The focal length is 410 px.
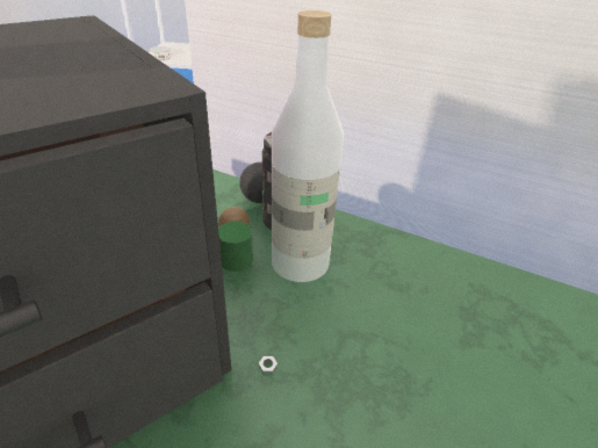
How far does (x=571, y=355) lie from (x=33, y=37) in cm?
59.6

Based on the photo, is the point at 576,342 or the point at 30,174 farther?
the point at 576,342

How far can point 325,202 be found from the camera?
450 mm

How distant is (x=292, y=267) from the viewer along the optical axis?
0.503 meters

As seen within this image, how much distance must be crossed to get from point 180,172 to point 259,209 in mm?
387

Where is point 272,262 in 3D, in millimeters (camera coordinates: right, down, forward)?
(-35, 50, 534)

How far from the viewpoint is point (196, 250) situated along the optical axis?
11.27 inches

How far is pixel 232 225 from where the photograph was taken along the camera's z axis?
1.707ft

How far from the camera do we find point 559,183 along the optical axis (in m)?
0.683

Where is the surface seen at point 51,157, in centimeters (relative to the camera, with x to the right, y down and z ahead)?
(-12.2, -3.3, 19.7)

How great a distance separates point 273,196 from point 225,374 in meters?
0.192

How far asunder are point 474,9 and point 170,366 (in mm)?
623

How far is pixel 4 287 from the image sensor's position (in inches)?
8.16

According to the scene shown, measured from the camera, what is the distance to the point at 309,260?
49.5 centimetres

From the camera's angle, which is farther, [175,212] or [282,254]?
[282,254]

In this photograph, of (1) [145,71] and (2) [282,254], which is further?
(2) [282,254]

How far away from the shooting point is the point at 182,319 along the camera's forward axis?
1.035ft

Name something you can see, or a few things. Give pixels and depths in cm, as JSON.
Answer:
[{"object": "cylinder", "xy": [236, 246], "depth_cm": 49.8}, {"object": "bottle", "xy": [305, 160], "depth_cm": 40.9}]
